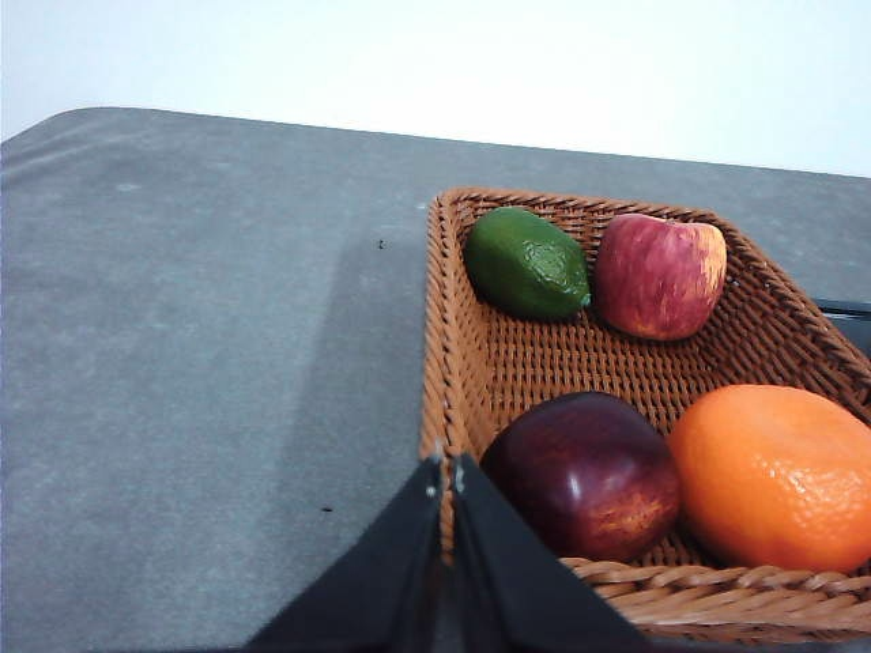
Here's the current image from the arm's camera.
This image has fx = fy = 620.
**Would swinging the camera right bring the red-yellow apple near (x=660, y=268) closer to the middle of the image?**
Yes.

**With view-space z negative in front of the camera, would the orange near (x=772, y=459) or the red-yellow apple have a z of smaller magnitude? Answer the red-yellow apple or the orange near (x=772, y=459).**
The orange.

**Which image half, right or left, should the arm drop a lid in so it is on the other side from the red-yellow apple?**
Left.

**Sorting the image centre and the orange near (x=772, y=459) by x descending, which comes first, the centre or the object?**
The object.

